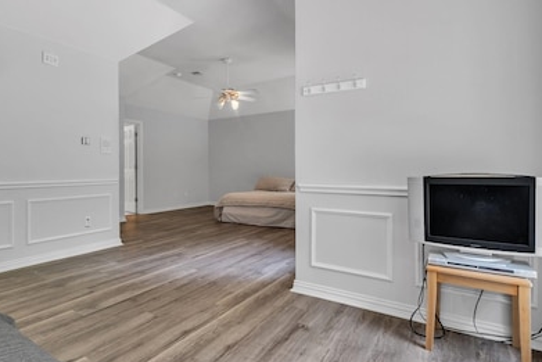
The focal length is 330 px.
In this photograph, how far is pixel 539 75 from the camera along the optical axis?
220 cm

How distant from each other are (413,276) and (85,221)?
3473mm

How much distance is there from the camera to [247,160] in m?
8.65

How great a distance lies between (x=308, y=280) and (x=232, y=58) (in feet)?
14.1

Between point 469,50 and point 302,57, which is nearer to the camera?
point 469,50

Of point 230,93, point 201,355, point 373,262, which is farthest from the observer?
point 230,93

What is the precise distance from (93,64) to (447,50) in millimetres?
3639

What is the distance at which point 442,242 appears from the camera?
2.18 meters

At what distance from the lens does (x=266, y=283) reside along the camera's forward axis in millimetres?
3013

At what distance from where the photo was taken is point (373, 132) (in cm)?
261

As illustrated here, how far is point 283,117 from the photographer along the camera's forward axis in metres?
8.32

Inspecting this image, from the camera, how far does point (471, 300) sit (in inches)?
92.2

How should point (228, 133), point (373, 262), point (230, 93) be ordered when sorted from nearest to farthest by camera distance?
point (373, 262) → point (230, 93) → point (228, 133)

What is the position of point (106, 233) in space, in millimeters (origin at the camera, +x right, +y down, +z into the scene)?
(-2202, 698, 4016)

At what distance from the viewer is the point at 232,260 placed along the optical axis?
370 centimetres

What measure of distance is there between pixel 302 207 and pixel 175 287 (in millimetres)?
1288

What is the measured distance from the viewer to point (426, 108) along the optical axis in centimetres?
246

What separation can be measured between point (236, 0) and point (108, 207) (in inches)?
119

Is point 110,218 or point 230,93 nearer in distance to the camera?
point 110,218

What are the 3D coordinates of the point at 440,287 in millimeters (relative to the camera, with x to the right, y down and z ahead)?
(1033, 683, 2404)

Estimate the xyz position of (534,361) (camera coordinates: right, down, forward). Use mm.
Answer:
(1352, 960, 2112)

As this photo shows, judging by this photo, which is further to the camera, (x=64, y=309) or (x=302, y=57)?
(x=302, y=57)

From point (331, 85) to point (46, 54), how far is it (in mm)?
3012
